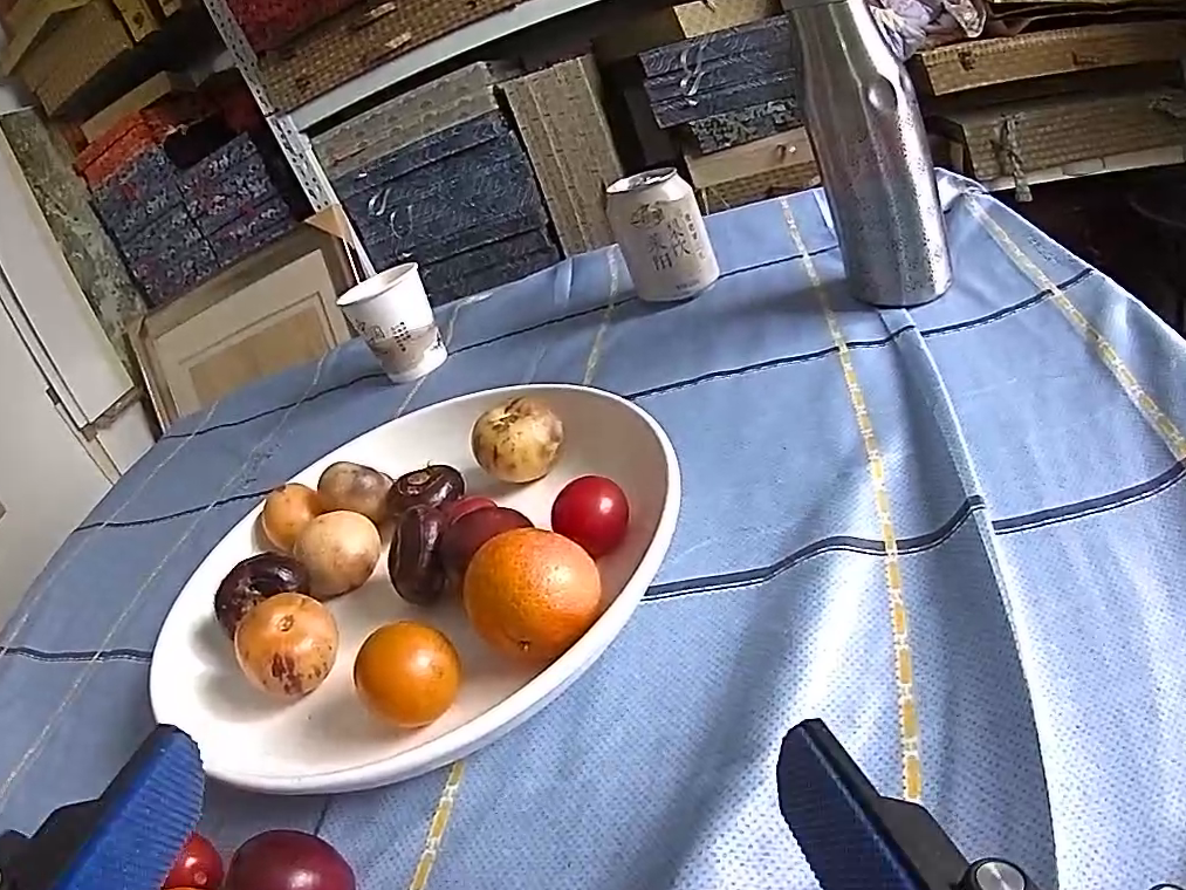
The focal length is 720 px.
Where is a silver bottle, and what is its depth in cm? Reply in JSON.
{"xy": [862, 105], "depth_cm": 30.5}
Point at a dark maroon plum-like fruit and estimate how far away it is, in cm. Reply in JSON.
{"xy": [289, 883], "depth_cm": 19.2}
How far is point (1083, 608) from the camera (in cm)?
17.3
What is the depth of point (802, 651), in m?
0.216
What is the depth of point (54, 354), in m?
1.425
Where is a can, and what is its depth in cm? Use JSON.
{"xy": [653, 217], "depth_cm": 45.1}
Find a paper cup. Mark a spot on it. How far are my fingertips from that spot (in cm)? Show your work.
Where the fingertips would meet: pixel (498, 726), depth: about 12.9 cm
Paper cup: pixel (386, 307), depth: about 54.6 cm
Forward = object depth - fingertip depth = 54.6 - 12.9 = 41.7 cm
Right of the fingertips: about -8.4 cm
Down from the fingertips: about -20.9 cm
Straight-line distance = sqrt(forward^2 + right^2 + down^2) = sqrt(41.7^2 + (-8.4)^2 + (-20.9)^2) = 47.4 cm
